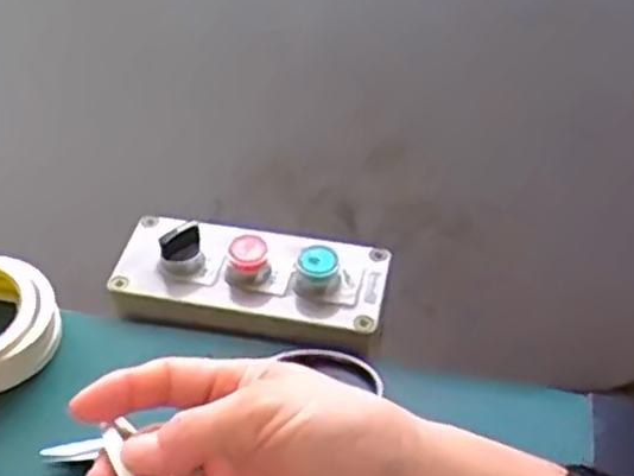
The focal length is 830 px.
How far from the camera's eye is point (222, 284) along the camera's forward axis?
0.533 meters

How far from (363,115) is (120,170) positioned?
0.458m

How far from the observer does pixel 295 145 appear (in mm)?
1166

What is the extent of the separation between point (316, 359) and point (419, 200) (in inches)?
27.35

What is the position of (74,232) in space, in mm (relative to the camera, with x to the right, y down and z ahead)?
(-418, -11, 1403)

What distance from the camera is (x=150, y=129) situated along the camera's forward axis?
126.1 cm

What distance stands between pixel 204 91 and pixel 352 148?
0.238m

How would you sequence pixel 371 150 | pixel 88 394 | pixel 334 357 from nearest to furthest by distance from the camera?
pixel 88 394, pixel 334 357, pixel 371 150

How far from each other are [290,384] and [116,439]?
0.070m

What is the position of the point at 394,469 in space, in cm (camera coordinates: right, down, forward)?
(2.5, 7.6, 27.1)

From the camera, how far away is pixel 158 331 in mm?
526

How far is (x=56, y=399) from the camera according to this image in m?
0.480

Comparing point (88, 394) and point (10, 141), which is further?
point (10, 141)

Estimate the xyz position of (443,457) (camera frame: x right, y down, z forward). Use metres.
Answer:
(0.042, 0.073, 0.277)

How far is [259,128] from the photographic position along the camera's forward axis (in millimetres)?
1197

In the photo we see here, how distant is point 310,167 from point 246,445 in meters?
0.916

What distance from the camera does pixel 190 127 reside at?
4.103ft

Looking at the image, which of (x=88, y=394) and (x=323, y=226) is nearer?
(x=88, y=394)

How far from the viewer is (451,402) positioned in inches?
19.56

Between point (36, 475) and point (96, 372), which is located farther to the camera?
point (96, 372)

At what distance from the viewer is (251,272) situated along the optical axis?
52.7 cm

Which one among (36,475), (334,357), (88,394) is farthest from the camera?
(334,357)

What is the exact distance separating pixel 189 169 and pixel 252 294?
2.555 feet
